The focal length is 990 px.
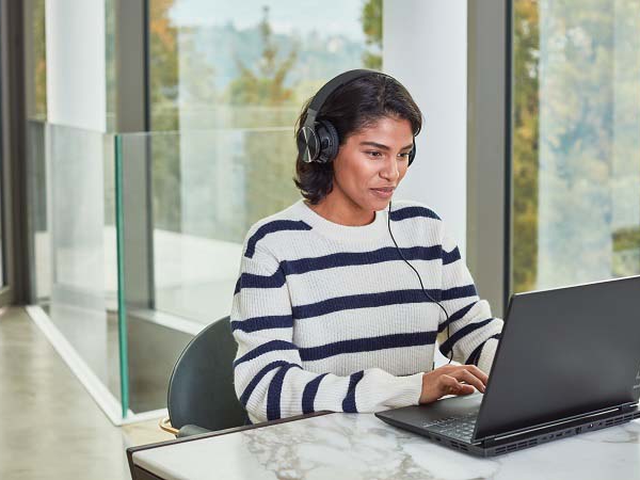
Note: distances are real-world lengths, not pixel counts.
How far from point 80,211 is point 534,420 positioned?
389cm

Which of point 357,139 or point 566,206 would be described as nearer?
point 357,139

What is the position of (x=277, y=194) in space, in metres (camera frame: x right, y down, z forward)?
(-0.17, -0.19, 4.09)

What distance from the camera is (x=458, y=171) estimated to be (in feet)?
10.5

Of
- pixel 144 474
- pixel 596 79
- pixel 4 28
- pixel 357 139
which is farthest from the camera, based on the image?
pixel 4 28

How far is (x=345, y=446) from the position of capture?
1.44 meters

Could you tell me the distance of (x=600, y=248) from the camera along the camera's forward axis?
9.52 feet

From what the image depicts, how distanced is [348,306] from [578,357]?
0.57 metres

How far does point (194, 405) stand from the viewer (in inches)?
76.3

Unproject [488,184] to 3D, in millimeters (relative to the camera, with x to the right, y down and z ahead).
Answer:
(532, -177, 3129)

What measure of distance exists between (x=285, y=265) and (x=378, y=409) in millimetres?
365

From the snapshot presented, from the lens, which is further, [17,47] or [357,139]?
[17,47]

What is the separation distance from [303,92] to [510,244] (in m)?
2.12

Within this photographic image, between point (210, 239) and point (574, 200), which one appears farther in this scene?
point (210, 239)

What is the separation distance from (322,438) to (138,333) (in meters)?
2.63

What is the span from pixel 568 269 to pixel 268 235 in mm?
1426

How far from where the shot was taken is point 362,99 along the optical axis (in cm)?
188

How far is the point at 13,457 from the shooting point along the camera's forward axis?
372 cm

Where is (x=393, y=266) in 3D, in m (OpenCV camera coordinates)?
(0.15, 0.05, 1.98)

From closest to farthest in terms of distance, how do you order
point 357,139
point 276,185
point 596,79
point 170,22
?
1. point 357,139
2. point 596,79
3. point 276,185
4. point 170,22

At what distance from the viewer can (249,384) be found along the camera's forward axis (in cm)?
173

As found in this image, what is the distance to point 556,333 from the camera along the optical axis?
4.62 ft

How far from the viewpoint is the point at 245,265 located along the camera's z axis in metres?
1.86
